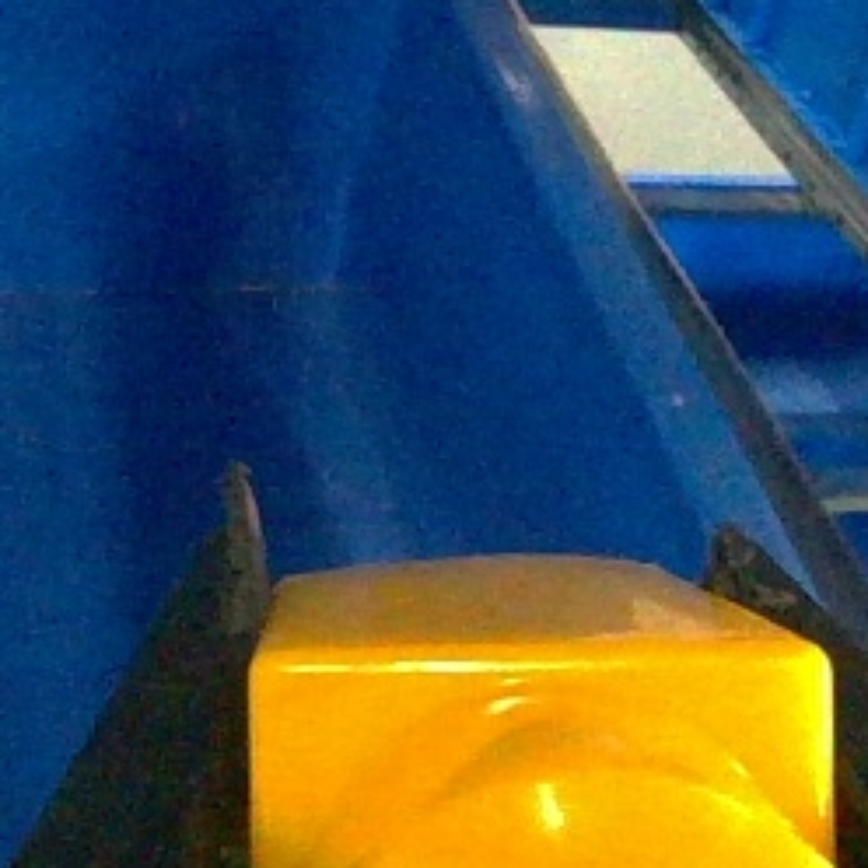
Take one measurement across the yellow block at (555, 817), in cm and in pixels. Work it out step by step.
Physical size ~ 3.0 cm
Edge pixels: (250, 817), (834, 817)
Size in pixels = 834 - 250 = 584 px
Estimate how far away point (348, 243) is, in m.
0.579
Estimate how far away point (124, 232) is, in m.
0.565
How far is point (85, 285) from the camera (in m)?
0.577
